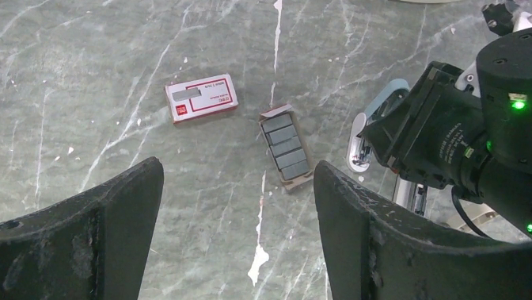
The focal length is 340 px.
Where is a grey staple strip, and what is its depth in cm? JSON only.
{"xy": [287, 145], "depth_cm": 37.3}
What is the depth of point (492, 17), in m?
0.259
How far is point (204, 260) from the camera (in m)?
0.333
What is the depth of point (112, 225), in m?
0.095
